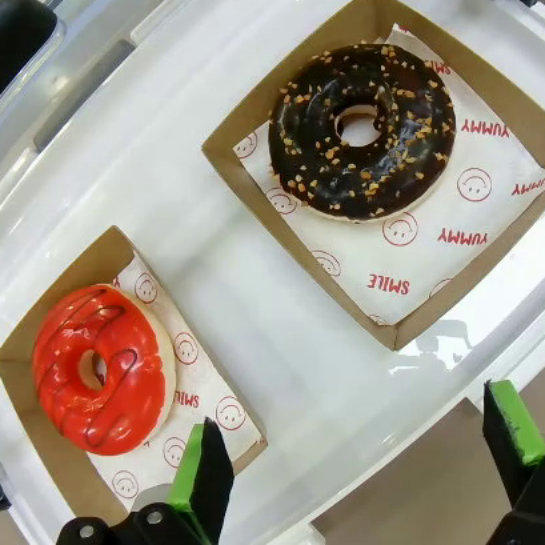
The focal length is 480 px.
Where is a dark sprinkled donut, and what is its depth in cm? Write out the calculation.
Location: (355, 183)
Opposite edges: (269, 132), (453, 132)
Apparent size = 453 - 269 = 184 px
Actual size ≈ 9.1 cm
Depth = focal length * actual size / apparent size = 480 * 9.1 / 184 = 23.7 cm
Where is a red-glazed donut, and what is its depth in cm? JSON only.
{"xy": [109, 419], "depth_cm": 23.5}
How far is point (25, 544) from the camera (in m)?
0.269
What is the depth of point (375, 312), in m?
0.238
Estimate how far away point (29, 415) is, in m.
0.251
